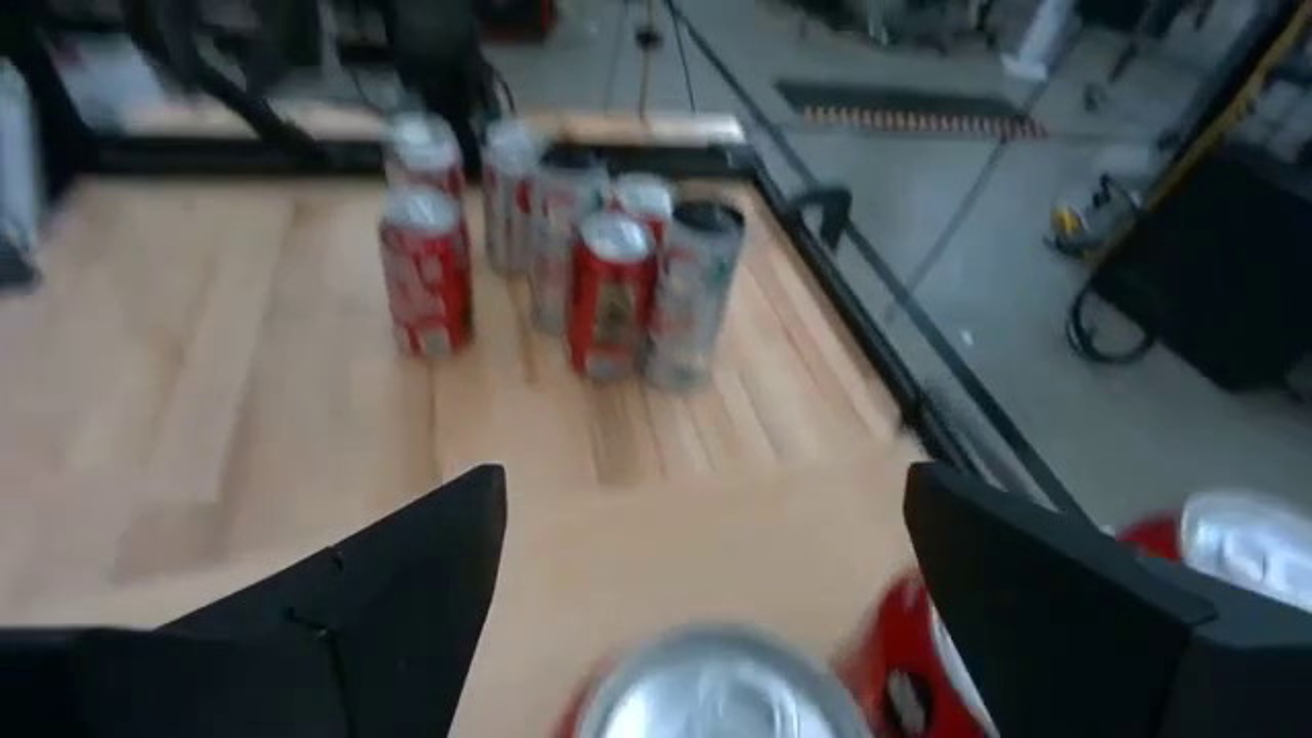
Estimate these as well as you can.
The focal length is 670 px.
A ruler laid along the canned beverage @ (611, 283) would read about 0.13 metres.
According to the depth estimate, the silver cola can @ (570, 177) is 0.49 metres from the camera.
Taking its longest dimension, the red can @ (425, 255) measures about 0.13 metres.
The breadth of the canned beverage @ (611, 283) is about 0.06 metres.
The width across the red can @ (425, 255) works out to 0.06 metres.
